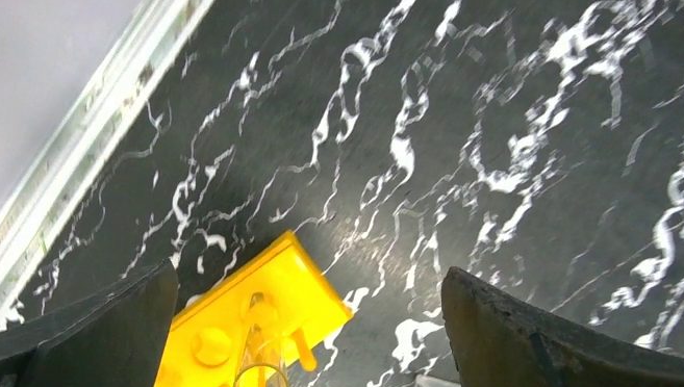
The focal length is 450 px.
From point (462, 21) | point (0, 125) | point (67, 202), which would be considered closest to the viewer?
point (0, 125)

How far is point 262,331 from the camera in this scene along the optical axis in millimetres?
211

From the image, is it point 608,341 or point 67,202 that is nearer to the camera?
point 608,341

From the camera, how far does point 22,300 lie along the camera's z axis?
29.8 cm

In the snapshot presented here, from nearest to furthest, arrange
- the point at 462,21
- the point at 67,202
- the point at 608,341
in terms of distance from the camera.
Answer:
1. the point at 608,341
2. the point at 67,202
3. the point at 462,21

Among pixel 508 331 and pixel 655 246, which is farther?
pixel 655 246

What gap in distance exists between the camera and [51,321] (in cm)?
8.9

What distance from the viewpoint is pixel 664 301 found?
366mm

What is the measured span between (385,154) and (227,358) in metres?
0.185

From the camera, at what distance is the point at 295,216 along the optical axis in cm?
32.8

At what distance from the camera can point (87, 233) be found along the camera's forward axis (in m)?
0.307

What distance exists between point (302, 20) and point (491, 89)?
15.2cm

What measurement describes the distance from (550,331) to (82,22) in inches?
13.06

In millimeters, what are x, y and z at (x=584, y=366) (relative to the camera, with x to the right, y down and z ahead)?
(39, 28, 74)

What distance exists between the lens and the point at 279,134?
12.98 inches

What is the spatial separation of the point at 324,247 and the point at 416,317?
3.47 inches

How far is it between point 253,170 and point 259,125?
0.108 feet

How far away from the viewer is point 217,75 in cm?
32.6

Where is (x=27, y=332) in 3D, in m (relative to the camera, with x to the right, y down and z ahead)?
(-0.063, 0.028, 0.084)

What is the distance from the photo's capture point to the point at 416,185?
0.342 m

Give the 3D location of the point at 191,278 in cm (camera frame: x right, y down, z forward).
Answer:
(-10.9, 6.1, 31.5)

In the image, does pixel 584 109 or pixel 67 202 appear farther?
pixel 584 109

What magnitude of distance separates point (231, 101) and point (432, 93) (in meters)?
0.150
